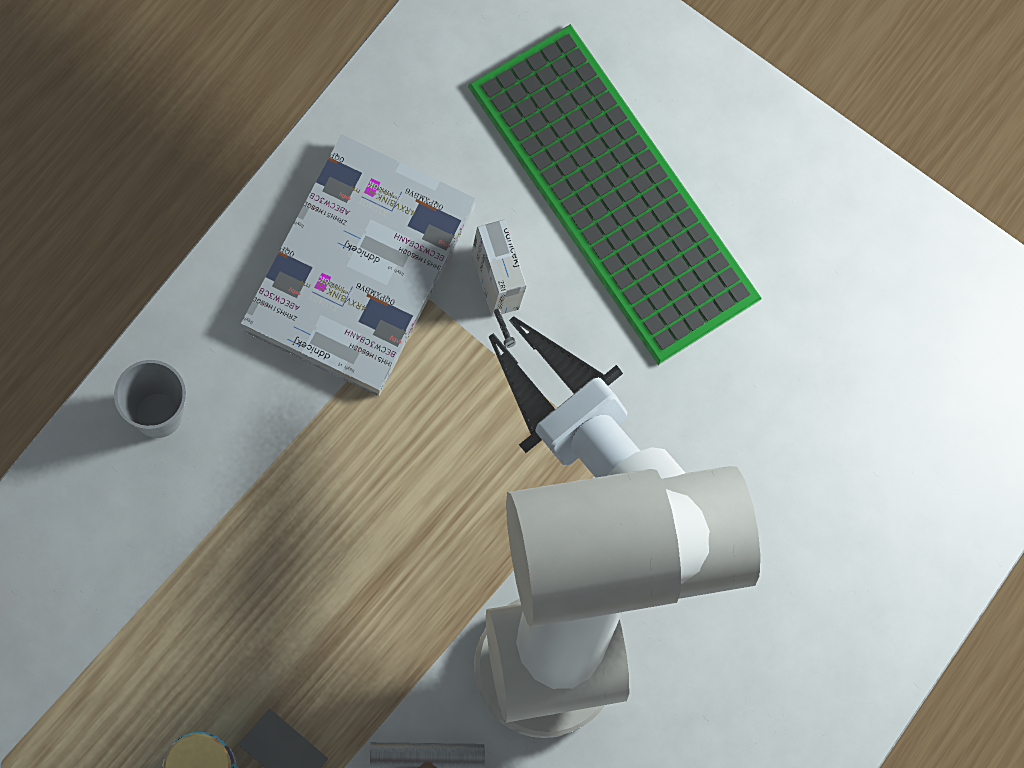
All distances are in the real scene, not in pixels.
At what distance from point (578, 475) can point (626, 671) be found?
27.0 cm

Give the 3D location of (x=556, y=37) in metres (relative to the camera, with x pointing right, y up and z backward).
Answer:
(0.047, 0.367, -2.117)

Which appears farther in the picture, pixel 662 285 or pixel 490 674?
pixel 662 285

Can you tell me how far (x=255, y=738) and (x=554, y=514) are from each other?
0.56 meters

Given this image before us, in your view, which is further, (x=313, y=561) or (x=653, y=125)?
(x=653, y=125)

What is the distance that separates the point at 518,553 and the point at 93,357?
1.41 meters

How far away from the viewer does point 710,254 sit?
6.799 ft

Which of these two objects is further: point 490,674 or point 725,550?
point 490,674

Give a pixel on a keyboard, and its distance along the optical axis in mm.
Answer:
(614, 194), 2079 mm

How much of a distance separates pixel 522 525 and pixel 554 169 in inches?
26.70

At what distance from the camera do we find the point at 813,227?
2.11m

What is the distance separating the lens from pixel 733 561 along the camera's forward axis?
65.88 inches

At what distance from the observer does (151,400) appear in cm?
200.0

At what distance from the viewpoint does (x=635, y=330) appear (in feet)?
6.75

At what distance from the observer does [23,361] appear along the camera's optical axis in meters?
2.79

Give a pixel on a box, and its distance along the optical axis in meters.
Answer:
[498,267], 1.973 meters

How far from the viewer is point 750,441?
2.05 meters

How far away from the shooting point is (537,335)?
6.096 feet

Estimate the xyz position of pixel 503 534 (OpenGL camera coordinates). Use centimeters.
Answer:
(-0.9, -15.1, -200.3)
